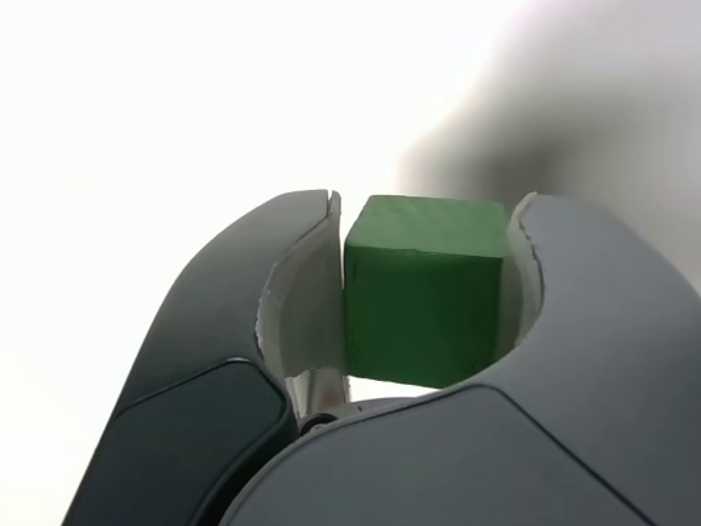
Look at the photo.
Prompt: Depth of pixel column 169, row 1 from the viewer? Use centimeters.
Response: 24.3 centimeters

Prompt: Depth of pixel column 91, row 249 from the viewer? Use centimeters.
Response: 32.0 centimeters

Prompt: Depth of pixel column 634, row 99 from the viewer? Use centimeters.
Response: 22.8 centimeters

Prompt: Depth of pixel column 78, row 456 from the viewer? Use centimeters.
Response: 41.9 centimeters

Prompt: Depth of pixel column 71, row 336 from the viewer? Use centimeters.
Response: 35.9 centimeters

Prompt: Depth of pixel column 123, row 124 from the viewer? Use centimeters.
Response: 27.7 centimeters

